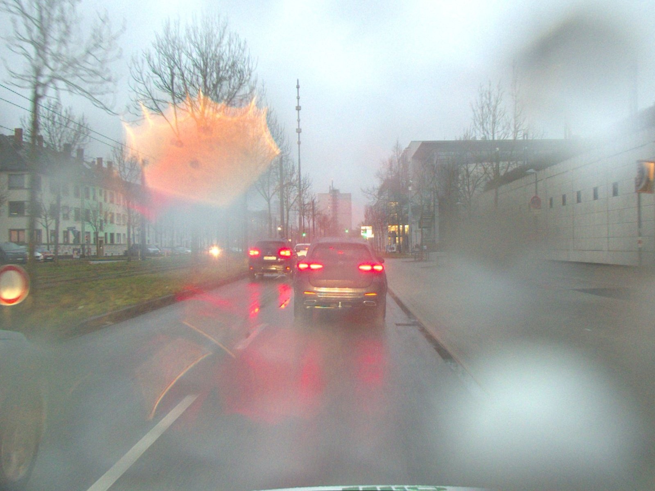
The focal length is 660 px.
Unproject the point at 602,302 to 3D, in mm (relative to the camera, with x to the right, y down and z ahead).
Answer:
(6018, 1191, 14181)

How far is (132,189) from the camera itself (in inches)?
2066

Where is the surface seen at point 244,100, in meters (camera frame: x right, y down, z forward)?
(-3.09, -5.18, 24.83)

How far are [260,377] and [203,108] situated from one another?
63.0ft

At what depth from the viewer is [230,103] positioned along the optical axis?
1068 inches

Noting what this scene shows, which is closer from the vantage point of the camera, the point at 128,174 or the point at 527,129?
the point at 527,129

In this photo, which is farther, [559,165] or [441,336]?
[559,165]

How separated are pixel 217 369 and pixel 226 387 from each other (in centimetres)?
100

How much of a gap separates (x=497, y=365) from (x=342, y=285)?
4.82 m

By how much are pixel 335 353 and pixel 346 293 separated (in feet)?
3.56

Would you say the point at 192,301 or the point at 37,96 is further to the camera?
the point at 192,301

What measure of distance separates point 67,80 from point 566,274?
18.5 metres

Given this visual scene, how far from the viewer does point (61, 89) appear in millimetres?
13794

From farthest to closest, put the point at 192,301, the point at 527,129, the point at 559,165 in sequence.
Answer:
the point at 559,165 > the point at 527,129 > the point at 192,301

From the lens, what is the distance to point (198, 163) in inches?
1004

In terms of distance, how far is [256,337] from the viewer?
10880mm

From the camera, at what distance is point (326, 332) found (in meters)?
12.3

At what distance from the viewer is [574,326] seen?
10836 millimetres

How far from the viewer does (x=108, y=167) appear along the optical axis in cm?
5261

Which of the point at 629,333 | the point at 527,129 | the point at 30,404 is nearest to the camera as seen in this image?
the point at 30,404

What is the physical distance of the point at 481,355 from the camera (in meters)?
8.81

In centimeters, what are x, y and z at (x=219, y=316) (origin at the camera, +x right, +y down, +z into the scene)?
(-222, 140, 1373)

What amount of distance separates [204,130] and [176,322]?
503 inches
